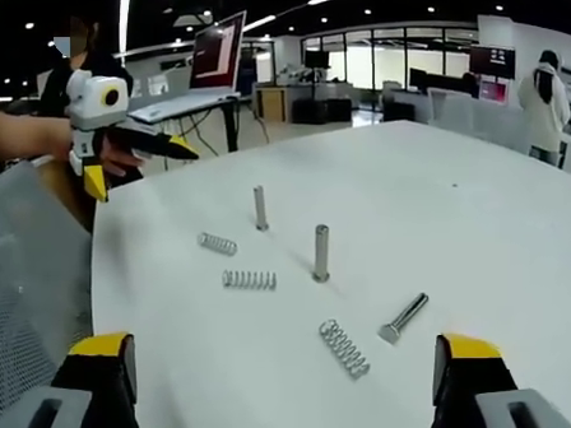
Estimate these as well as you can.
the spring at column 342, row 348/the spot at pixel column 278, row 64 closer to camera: The spring at column 342, row 348
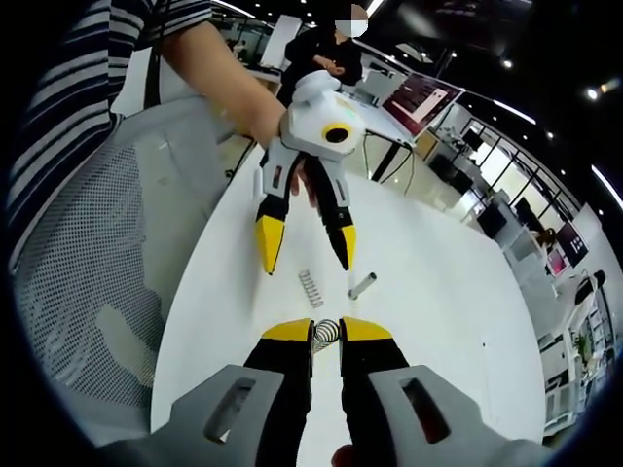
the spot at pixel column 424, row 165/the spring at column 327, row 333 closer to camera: The spring at column 327, row 333
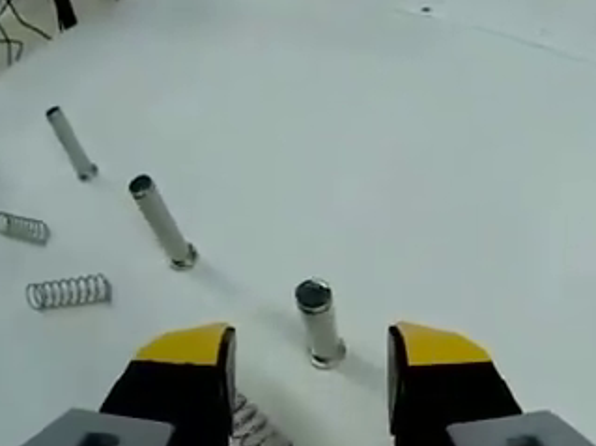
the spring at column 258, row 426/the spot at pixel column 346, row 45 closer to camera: The spring at column 258, row 426
